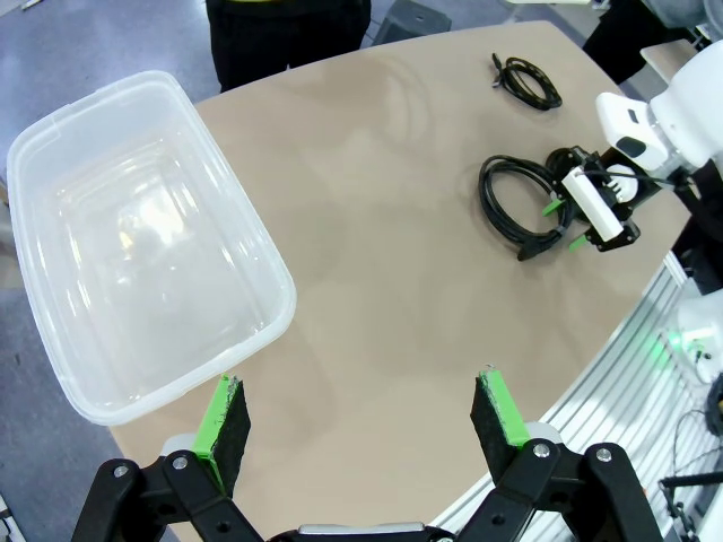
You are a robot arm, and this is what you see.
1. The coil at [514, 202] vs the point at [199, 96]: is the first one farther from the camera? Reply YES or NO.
NO
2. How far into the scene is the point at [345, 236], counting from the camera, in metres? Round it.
0.48 m
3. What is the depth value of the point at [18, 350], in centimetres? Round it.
106 cm
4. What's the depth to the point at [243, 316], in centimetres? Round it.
41 cm
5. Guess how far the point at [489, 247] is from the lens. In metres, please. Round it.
0.52 m
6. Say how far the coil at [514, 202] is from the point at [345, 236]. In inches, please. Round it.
10 in
